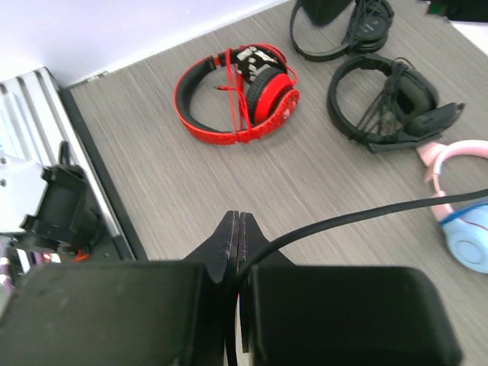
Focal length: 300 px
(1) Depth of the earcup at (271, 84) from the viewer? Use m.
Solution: It's 0.415 metres away.
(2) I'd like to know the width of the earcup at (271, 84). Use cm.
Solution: Probably around 4.6 centimetres.
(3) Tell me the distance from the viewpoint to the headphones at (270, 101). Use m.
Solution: Roughly 0.417 metres.
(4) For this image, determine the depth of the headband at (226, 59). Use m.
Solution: I'd say 0.460 metres.
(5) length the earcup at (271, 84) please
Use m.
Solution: About 0.075 metres.
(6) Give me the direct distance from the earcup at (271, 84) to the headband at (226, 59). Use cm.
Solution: approx 9.7 centimetres
